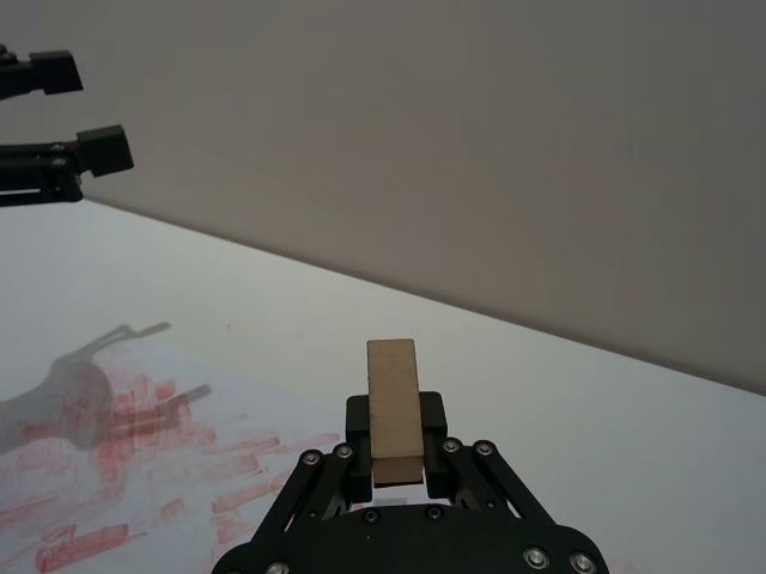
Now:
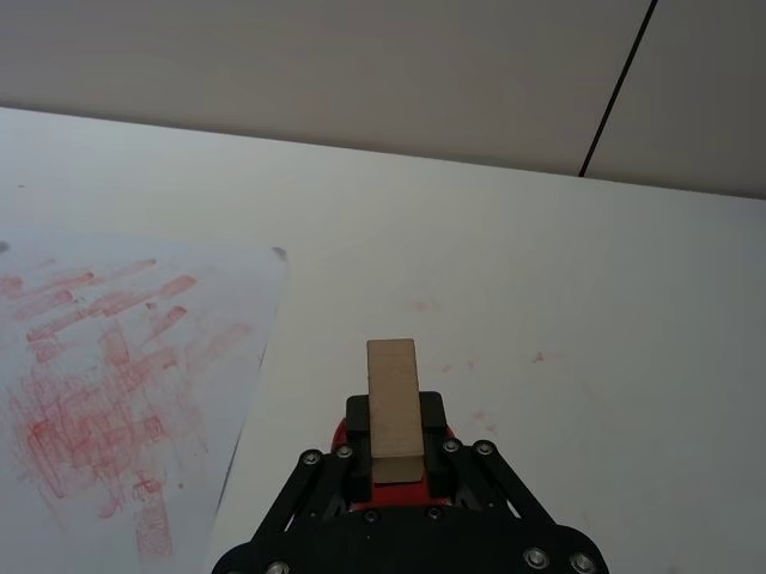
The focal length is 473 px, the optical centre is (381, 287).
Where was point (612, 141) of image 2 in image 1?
out of view
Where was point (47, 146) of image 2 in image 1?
[253, 285]
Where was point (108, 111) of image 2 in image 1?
[307, 255]
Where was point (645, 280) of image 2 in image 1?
out of view
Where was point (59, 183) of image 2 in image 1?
[258, 327]
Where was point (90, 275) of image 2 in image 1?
[273, 444]
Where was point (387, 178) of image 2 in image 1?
[580, 384]
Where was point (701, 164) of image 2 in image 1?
out of view
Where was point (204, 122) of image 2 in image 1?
[392, 281]
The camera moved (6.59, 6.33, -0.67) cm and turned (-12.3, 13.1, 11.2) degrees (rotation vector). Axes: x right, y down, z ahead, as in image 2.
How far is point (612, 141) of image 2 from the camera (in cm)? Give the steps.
Same point in image 1: out of view, so can't triangulate
Estimated depth ≈ 41.2 cm
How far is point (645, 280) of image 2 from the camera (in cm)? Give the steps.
Same point in image 1: out of view, so can't triangulate
Estimated depth ≈ 33.9 cm
